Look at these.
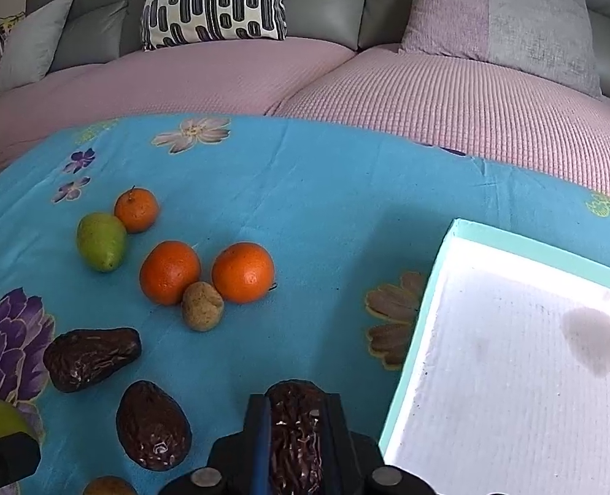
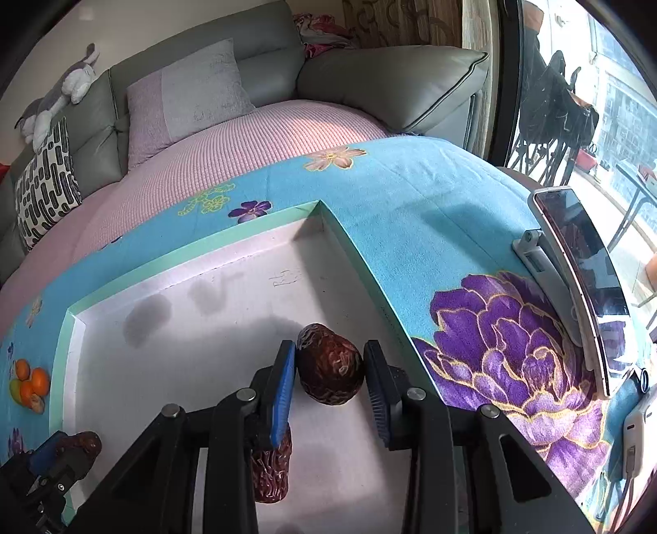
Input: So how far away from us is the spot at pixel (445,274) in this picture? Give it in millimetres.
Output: Somewhere near 165 mm.
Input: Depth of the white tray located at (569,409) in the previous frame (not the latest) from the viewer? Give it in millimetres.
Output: Its depth is about 145 mm.
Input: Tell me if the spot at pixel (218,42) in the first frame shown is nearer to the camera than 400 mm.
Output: no
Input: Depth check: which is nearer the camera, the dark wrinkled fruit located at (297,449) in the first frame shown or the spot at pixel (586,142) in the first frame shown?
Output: Looks like the dark wrinkled fruit located at (297,449) in the first frame shown.
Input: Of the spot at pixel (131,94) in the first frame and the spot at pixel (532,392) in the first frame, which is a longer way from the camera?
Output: The spot at pixel (131,94) in the first frame sits farther back.
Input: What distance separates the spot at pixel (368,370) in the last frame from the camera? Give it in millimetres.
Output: Somewhere near 105 mm.
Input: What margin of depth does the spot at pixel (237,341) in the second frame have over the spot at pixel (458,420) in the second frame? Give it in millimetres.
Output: The gap is 88 mm.
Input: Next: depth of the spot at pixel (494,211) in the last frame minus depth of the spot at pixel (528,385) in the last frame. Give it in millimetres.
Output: Just about 97 mm.
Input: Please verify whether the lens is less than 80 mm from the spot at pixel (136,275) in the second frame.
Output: no
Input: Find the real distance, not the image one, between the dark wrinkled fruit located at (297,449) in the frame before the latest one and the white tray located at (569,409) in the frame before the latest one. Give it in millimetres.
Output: 142 mm
